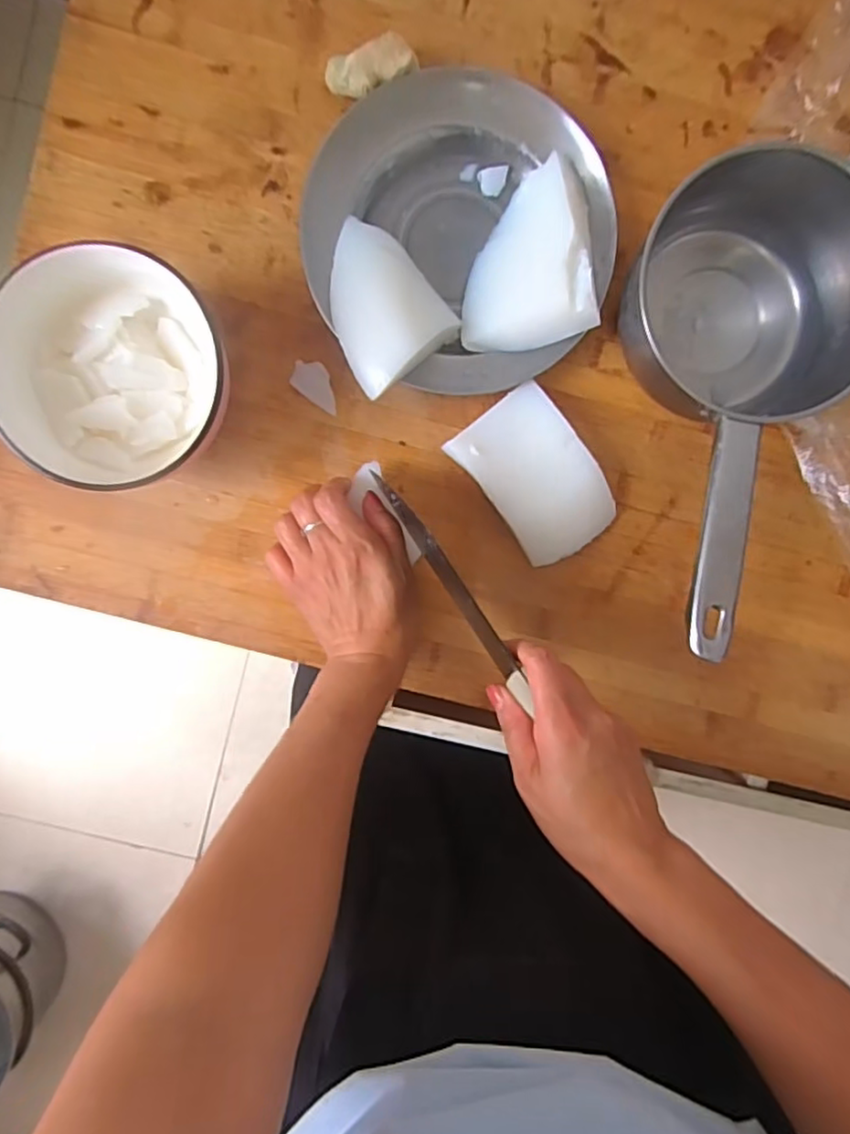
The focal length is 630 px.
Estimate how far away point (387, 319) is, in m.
0.413
